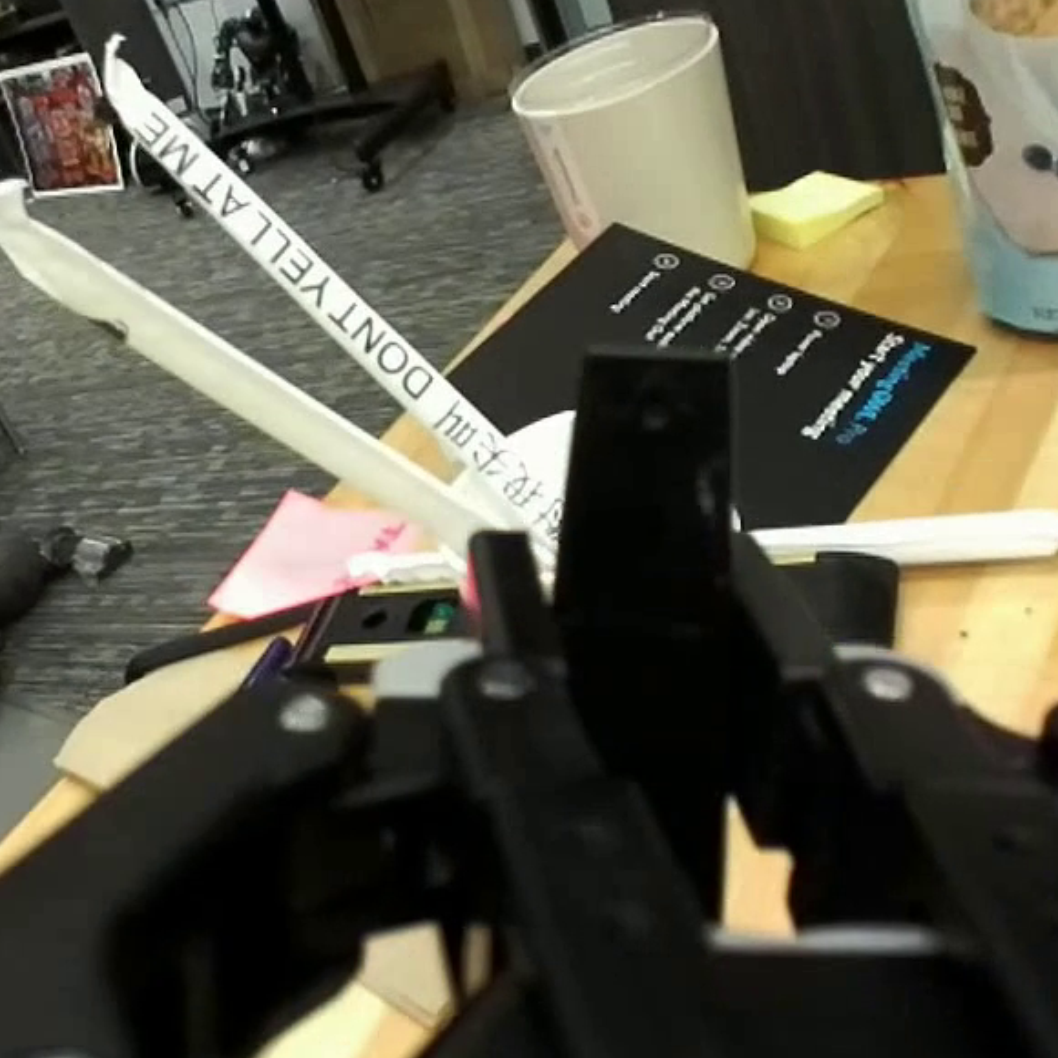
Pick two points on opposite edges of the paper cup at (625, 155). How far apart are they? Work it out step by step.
Actual size ≈ 9.2 cm
Edges: (541, 170), (733, 136)
Size in pixels = √((733 − 541)² + (170 − 136)²) = 195 px
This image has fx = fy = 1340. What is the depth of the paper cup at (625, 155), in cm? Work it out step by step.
Depth = focal length × actual size ÷ size in pixels = 1340 × 9.2 ÷ 195 = 63.2 cm
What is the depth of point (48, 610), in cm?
305.8
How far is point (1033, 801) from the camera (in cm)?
10.2
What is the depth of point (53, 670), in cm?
283.7
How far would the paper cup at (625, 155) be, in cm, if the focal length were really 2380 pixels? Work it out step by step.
Depth = focal length × actual size ÷ size in pixels = 2380 × 9.2 ÷ 195 = 112.3 cm
